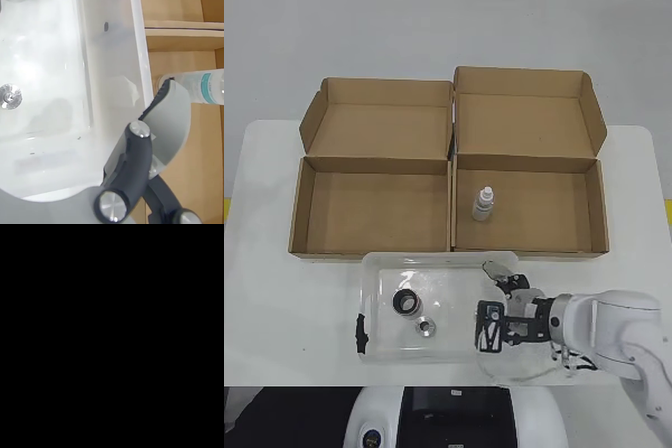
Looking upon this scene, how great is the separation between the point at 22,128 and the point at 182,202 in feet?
0.876

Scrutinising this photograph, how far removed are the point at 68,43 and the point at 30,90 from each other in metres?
0.078

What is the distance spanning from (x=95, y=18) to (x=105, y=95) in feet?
0.303

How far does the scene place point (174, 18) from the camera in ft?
0.995

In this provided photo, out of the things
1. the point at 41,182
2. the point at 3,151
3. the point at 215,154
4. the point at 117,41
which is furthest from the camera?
the point at 215,154

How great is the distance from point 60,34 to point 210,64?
0.833 ft

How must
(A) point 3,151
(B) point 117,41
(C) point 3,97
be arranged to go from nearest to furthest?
1. (C) point 3,97
2. (B) point 117,41
3. (A) point 3,151

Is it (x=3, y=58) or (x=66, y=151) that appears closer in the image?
(x=3, y=58)

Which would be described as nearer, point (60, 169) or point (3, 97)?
point (3, 97)

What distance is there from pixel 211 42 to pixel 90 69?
167 millimetres

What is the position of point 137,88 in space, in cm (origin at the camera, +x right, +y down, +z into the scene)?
(2.1, -2.0, 17.7)

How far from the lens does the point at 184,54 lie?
1.045ft

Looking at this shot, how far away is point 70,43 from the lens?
231mm

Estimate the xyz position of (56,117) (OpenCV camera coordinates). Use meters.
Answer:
(-0.069, 0.008, 0.234)

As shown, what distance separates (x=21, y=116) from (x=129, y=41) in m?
0.148

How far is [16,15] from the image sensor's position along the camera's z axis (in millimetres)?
191

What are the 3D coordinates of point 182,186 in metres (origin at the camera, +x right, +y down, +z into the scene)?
(0.101, 0.108, 0.339)

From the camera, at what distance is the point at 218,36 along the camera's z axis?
253 millimetres

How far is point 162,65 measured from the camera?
0.300m

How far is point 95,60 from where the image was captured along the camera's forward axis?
9.20 inches

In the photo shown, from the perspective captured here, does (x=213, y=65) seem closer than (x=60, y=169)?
No

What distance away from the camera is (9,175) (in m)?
0.213

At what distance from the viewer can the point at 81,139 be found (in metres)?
0.253
